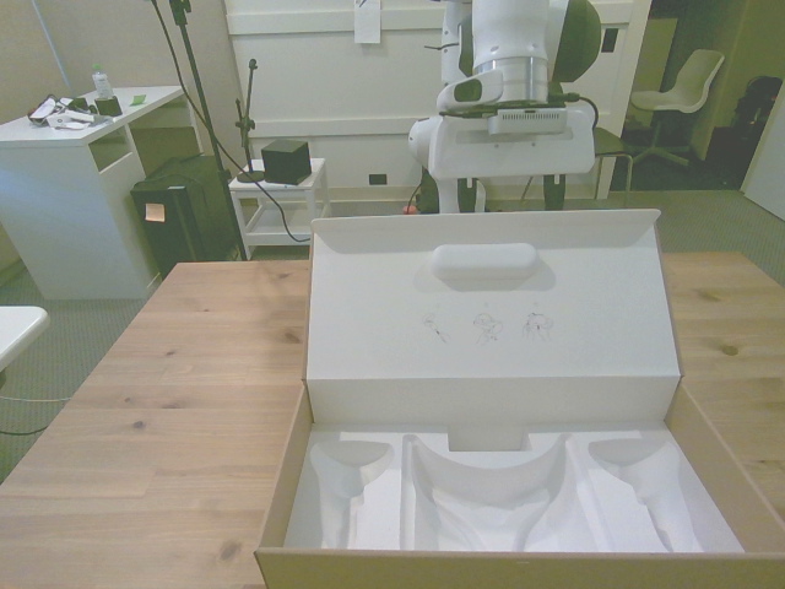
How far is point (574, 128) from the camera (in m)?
0.57
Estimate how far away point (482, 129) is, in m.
0.57
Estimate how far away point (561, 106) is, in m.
0.58
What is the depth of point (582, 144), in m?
0.57
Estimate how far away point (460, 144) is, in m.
0.57
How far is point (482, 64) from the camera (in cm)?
55.1
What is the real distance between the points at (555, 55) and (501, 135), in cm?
14.3
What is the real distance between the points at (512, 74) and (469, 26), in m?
0.11
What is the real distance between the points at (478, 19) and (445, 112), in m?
0.11
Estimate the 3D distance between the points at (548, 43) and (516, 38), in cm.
9.9
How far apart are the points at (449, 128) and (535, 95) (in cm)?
10.1
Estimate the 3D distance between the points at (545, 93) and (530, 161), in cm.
7.5
